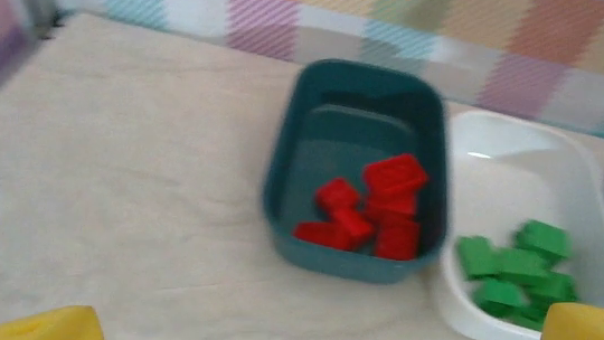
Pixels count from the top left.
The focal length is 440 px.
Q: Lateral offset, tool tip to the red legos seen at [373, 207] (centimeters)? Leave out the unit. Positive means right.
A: 5.2
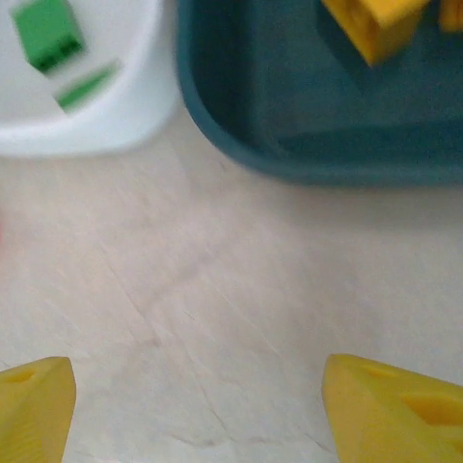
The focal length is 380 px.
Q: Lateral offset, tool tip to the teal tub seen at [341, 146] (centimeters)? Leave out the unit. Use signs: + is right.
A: 6.7
